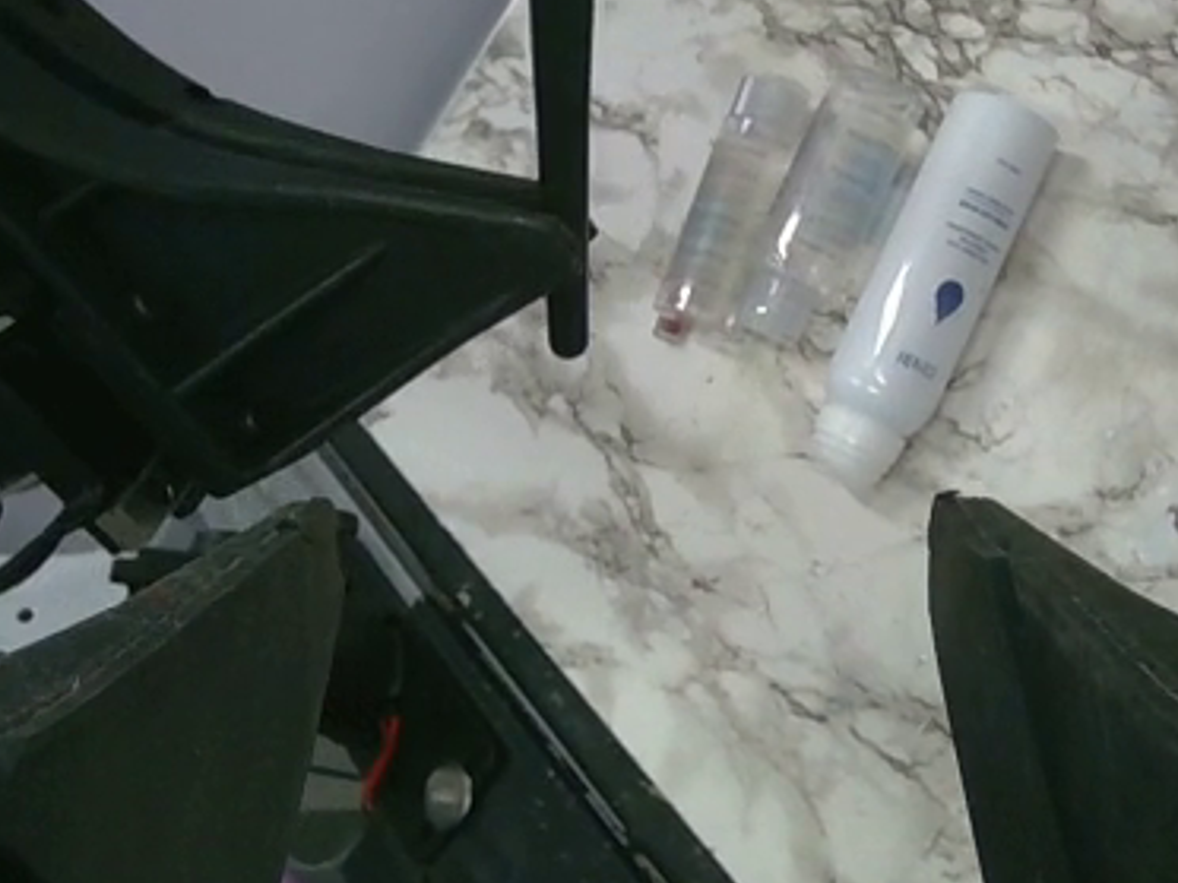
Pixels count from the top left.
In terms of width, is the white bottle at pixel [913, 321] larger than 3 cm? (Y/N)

Y

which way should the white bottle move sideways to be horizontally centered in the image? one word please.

left

